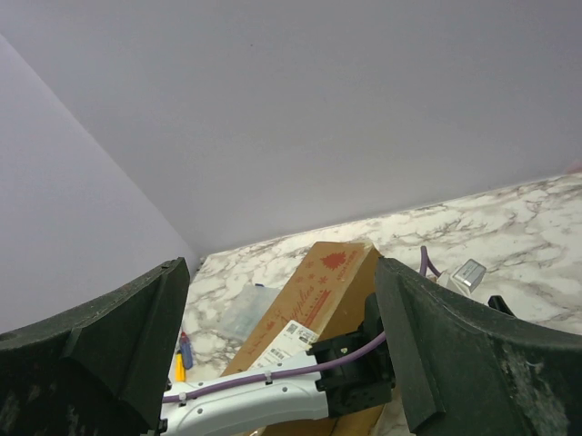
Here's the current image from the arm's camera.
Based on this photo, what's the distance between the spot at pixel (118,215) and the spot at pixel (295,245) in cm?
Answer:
Approx. 52cm.
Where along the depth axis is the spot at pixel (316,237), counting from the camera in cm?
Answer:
Approx. 98cm.
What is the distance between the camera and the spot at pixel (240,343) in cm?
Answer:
Approx. 80cm.
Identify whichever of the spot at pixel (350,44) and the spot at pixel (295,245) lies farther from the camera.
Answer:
The spot at pixel (295,245).
